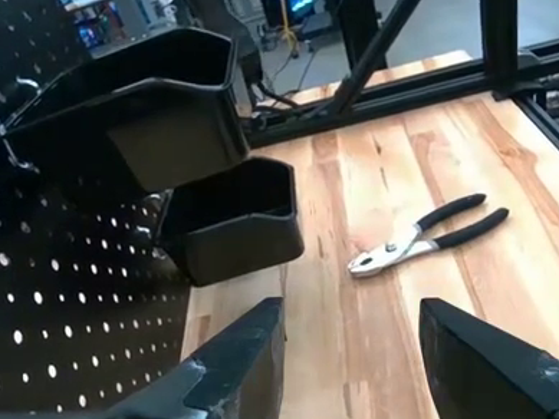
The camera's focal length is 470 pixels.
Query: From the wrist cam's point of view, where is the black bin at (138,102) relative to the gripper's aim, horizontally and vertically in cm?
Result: 9.2 to the left / 4.3 up
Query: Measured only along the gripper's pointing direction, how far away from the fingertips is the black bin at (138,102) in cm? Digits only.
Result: 12.8
